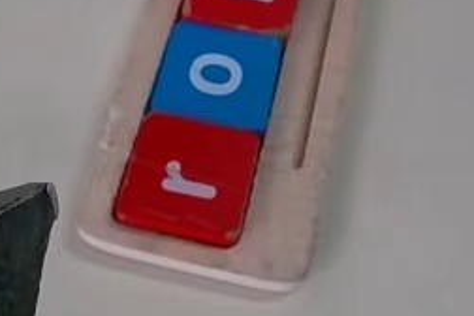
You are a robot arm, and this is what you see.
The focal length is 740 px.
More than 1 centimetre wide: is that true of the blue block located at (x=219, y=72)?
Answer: Yep
